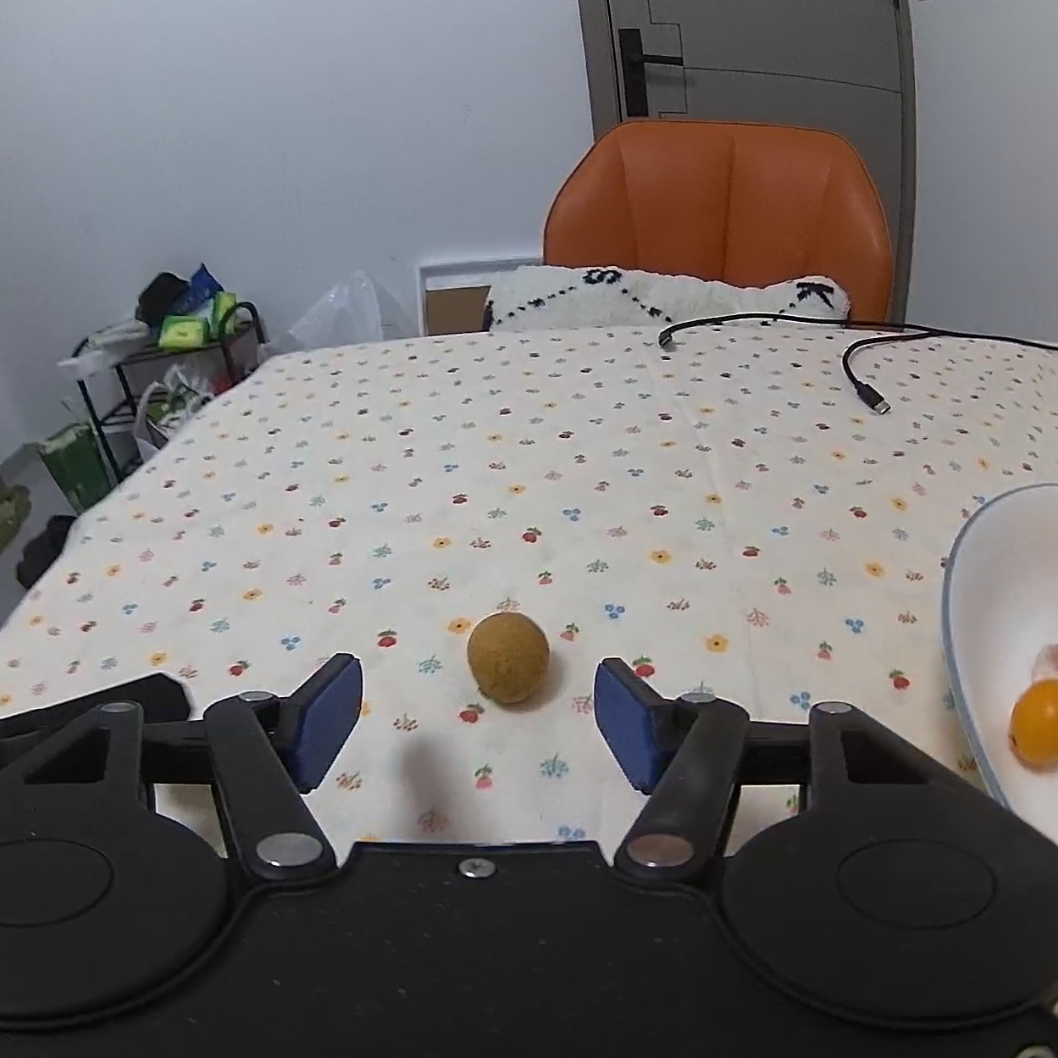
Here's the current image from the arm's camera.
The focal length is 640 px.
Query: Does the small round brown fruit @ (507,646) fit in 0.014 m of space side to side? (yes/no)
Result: No
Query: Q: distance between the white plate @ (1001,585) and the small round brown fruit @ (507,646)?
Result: 0.171 m
